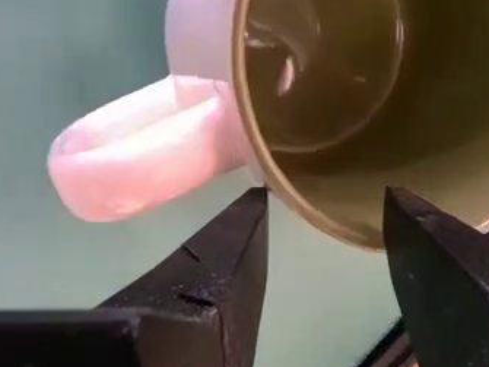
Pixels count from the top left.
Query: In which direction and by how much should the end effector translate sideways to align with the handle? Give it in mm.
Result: Left by 42 mm.
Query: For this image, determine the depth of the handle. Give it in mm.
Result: ~100 mm.
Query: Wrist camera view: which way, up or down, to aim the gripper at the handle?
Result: Up.
